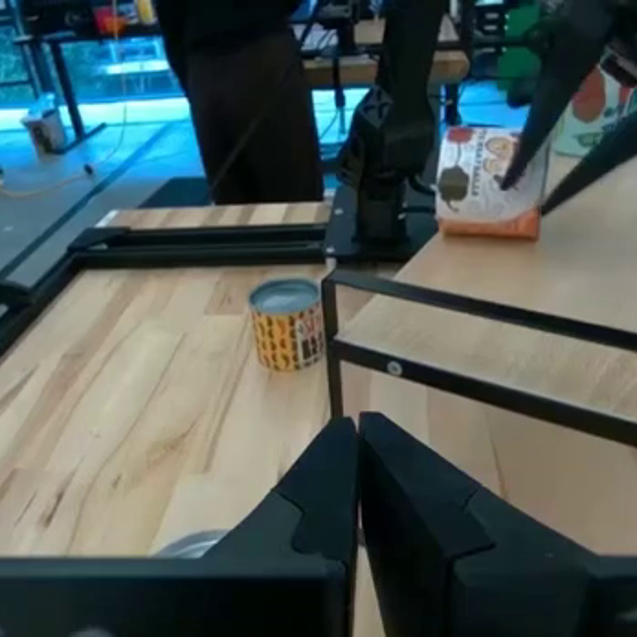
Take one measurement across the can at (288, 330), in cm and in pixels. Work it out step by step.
True size ~ 8.1 cm
Edges: (282, 279), (293, 370)
Size in pixels = sqrt((293 - 282)**2 + (370 - 279)**2) = 92 px
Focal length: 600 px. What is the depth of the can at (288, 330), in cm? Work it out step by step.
Depth = focal length * true size / size in pixels = 600 * 8.1 / 92 = 52.8 cm
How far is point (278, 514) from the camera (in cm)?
6.8
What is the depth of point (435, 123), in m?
0.577
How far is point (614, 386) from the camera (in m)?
0.240
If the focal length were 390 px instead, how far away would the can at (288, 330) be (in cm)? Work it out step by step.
Depth = focal length * true size / size in pixels = 390 * 8.1 / 92 = 34.3 cm
